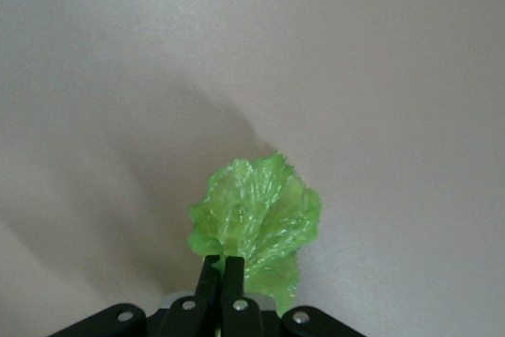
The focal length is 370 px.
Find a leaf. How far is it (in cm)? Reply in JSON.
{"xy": [257, 227], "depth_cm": 17.2}
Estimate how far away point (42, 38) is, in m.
0.185
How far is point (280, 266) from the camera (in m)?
0.181
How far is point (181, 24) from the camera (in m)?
0.194
